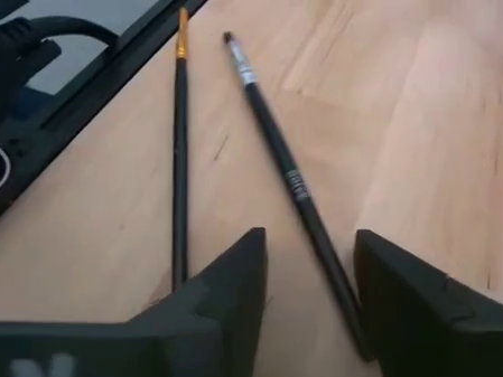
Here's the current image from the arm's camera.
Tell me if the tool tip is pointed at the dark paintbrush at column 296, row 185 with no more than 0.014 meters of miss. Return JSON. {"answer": false}
